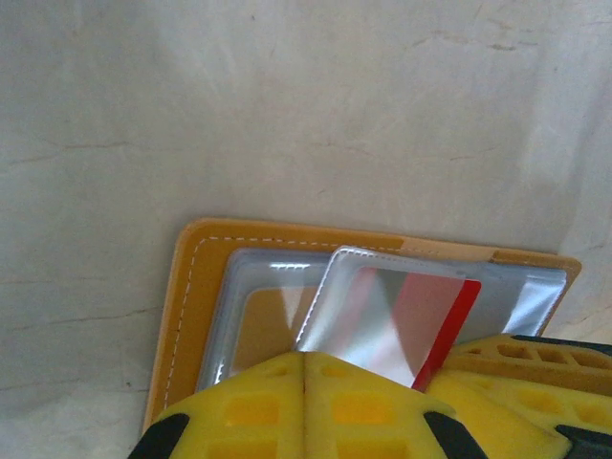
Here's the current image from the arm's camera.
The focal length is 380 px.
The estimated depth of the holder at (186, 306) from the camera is 78mm.
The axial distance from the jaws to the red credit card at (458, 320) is 29mm.
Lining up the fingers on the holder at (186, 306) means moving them 25mm to the left and 24mm up.
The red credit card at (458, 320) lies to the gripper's right.
